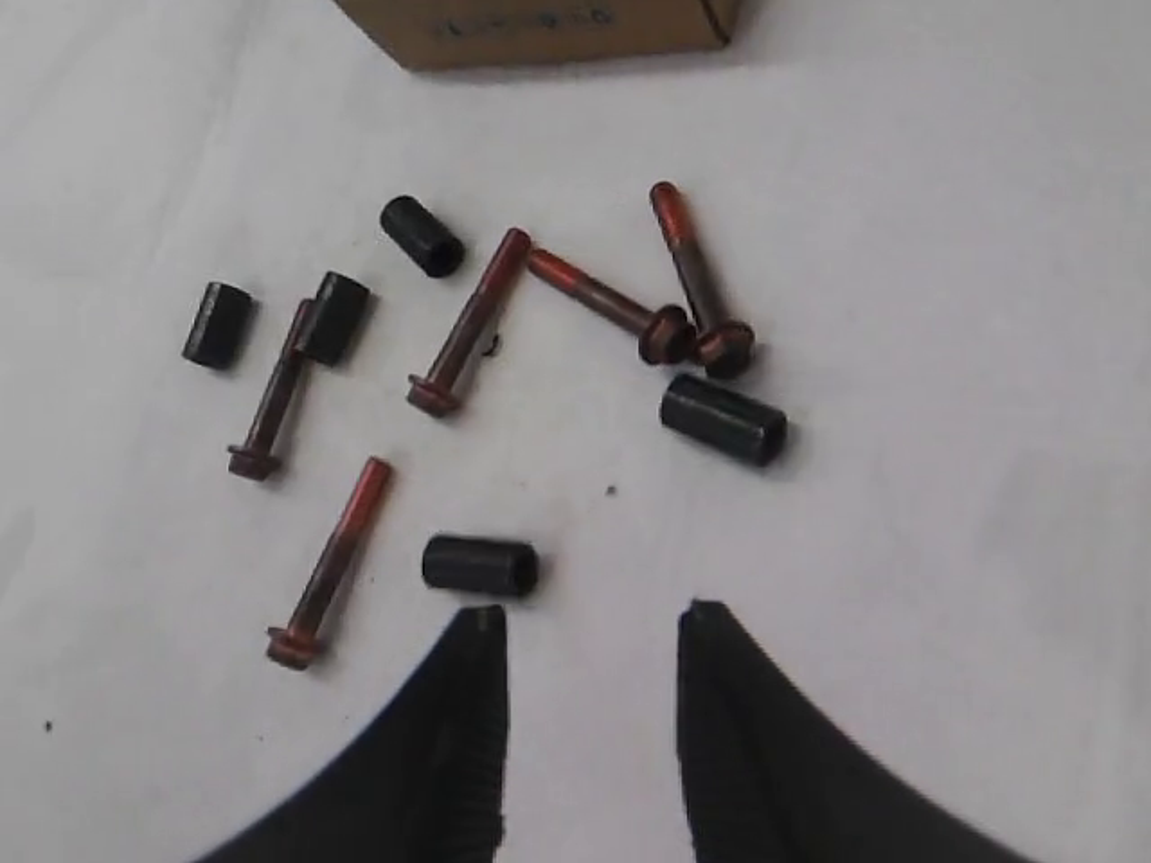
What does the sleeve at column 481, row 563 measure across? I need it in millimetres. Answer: Maybe 19 millimetres.
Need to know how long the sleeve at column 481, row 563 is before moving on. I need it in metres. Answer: I'd guess 0.040 metres.
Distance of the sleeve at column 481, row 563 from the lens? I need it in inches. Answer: 11.3 inches or so.
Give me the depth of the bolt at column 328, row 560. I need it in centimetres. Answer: About 32.2 centimetres.
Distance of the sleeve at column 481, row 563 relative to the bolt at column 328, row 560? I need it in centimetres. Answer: Around 6.9 centimetres.
